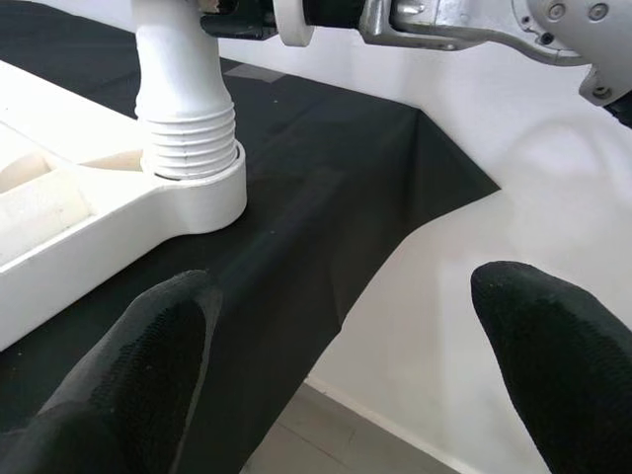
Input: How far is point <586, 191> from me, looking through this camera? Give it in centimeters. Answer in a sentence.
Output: The photo places point <586, 191> at a depth of 37 centimetres.
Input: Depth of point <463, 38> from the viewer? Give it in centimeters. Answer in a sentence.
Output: Point <463, 38> has a depth from the camera of 18 centimetres.
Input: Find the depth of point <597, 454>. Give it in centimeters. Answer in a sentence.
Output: Point <597, 454> appears at a camera distance of 6 centimetres.
